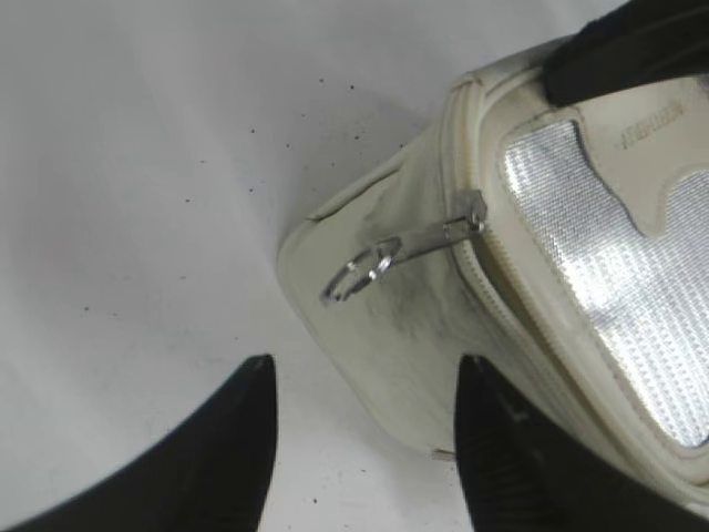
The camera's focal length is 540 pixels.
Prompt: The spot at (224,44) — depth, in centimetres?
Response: 28.7 cm.

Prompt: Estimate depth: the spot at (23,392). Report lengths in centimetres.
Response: 20.8 cm.

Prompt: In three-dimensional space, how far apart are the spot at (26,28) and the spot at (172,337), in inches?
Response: 6.0 in.

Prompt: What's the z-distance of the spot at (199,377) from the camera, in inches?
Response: 9.4 in.

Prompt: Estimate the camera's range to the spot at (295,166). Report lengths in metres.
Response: 0.287 m.

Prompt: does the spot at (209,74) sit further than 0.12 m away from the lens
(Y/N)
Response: Y.

